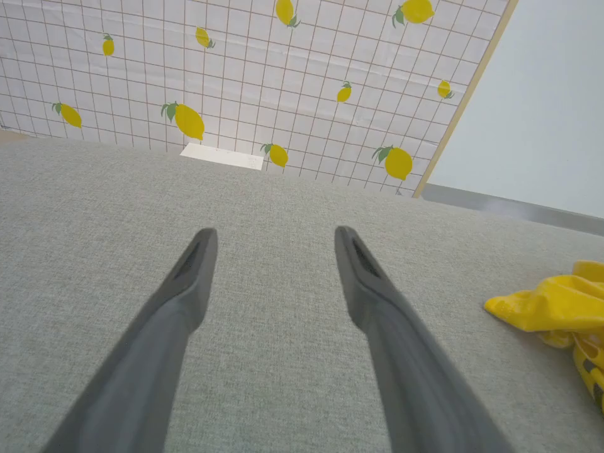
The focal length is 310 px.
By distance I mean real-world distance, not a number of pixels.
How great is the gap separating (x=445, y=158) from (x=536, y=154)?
306mm

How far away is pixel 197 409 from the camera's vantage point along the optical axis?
0.14 m

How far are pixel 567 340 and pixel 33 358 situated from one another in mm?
327

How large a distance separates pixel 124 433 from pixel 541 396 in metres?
0.24

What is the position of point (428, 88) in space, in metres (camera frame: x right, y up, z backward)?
(0.308, 0.341, -0.779)

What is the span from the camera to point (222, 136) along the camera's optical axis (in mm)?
834

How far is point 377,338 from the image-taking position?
7.6 centimetres

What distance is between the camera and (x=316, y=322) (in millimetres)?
201

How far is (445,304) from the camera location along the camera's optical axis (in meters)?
0.24

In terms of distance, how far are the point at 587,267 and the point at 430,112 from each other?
0.64m

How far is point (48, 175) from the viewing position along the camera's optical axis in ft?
0.85

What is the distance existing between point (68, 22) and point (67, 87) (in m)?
0.16

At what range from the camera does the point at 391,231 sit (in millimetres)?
312

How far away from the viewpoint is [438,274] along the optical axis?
270 mm

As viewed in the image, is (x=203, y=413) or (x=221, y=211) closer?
(x=203, y=413)

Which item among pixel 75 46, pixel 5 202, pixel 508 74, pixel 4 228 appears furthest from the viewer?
pixel 508 74

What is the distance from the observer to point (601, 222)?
4.253 feet

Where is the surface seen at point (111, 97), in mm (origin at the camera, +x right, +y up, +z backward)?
(-511, 349, -751)

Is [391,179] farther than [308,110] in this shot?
Yes

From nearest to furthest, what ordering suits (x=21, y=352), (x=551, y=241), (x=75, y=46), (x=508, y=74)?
(x=21, y=352) → (x=551, y=241) → (x=75, y=46) → (x=508, y=74)

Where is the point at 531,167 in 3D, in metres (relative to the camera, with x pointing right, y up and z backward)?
(0.793, 0.206, -1.141)

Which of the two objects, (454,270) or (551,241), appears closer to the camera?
(454,270)

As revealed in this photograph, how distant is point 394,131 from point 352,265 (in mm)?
829
